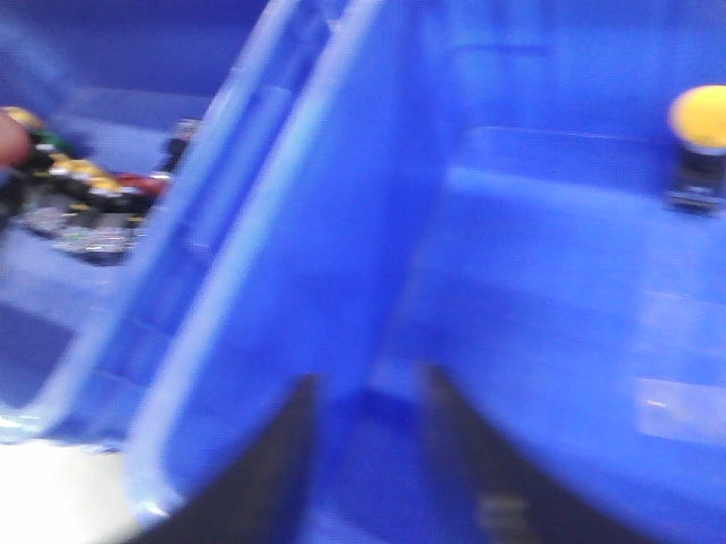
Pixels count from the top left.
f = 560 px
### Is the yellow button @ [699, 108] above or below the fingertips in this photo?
Above.

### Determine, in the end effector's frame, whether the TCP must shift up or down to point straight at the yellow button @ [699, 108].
Up.

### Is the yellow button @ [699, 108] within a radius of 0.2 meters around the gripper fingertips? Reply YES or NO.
NO.

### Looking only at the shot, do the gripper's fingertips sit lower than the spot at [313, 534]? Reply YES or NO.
NO.

